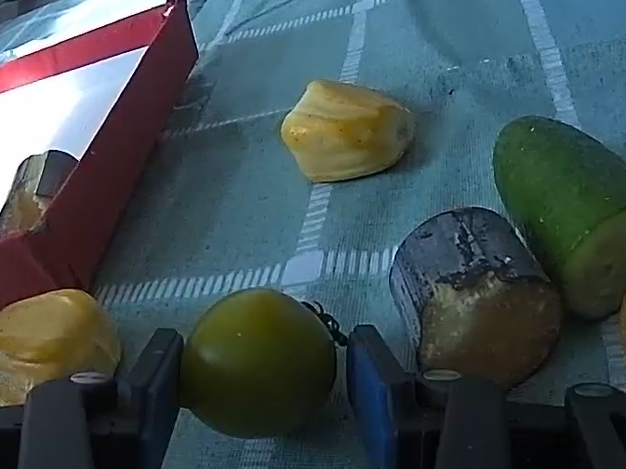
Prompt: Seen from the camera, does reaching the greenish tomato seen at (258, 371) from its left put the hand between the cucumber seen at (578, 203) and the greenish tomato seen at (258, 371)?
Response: no

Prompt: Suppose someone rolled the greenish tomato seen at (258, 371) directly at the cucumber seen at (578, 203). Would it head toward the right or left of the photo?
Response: right

